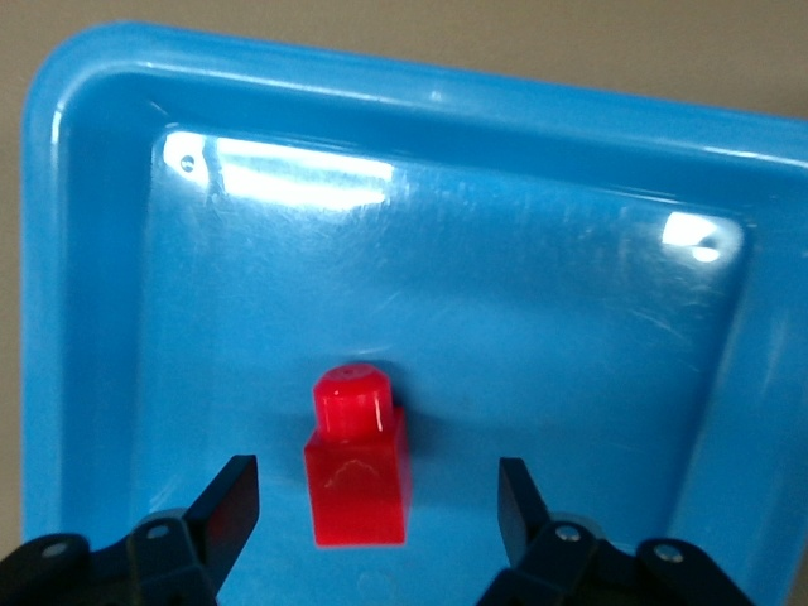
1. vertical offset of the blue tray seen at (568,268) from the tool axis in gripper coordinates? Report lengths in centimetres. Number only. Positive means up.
7.5
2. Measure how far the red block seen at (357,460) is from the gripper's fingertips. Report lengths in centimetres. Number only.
1.6
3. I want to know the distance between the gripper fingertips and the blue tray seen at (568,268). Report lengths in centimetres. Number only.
10.2
